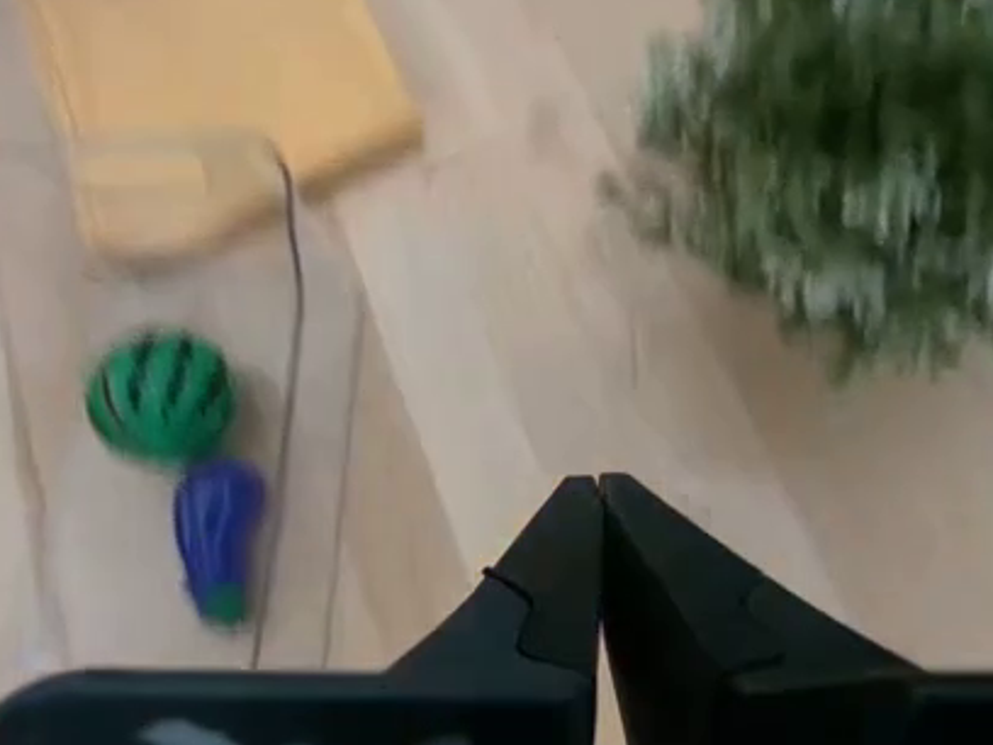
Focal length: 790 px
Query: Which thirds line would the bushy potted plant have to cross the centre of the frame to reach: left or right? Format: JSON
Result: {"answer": "left"}
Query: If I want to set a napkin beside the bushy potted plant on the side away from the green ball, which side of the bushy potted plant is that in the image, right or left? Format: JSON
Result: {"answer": "right"}
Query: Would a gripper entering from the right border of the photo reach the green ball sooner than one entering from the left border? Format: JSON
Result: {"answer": "no"}
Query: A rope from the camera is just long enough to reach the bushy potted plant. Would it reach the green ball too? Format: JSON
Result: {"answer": "no"}
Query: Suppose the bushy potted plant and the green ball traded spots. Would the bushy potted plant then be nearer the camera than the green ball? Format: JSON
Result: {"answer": "no"}
